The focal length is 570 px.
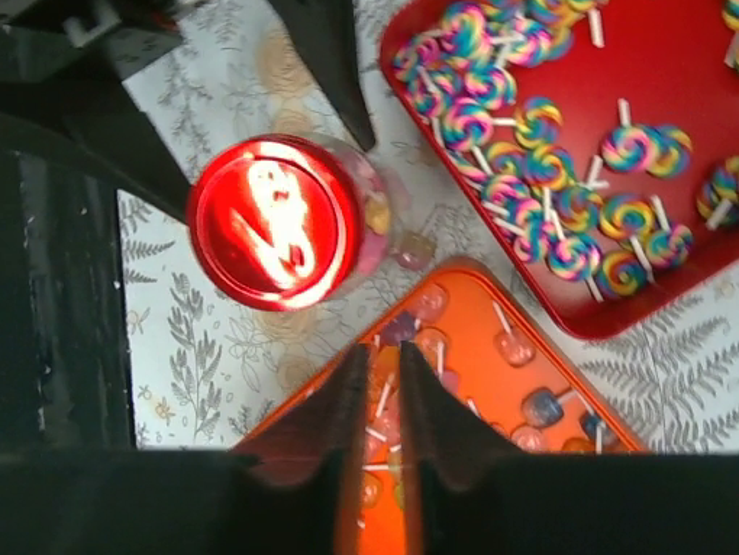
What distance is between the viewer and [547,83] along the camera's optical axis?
302 mm

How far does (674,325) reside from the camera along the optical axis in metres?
0.309

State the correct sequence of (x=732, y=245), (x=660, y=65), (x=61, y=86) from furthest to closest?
(x=660, y=65), (x=732, y=245), (x=61, y=86)

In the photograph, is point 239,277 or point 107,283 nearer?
point 239,277

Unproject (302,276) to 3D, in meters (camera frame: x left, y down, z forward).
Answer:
(0.024, 0.000, 0.203)

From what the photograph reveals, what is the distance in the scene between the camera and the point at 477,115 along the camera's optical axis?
297mm

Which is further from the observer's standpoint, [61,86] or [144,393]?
[144,393]

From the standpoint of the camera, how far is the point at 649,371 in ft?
1.034

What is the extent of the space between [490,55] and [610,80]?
0.220ft

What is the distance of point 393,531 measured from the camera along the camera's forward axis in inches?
13.93

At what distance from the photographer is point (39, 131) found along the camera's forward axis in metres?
0.208

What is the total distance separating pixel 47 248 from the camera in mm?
378

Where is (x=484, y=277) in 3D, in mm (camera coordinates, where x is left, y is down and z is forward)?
(-56, 0, 275)

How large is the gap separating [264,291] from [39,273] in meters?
0.251

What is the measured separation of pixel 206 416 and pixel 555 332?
226mm

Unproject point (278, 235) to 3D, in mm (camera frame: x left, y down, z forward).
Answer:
(32, -15, 202)

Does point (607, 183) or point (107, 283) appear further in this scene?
point (107, 283)

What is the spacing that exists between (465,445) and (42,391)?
15.62 inches

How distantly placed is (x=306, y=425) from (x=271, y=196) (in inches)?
4.85

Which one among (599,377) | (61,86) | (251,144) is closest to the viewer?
(251,144)

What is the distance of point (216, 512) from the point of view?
0.036 m

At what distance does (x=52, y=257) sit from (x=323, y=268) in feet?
0.858

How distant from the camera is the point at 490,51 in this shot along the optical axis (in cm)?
28.6
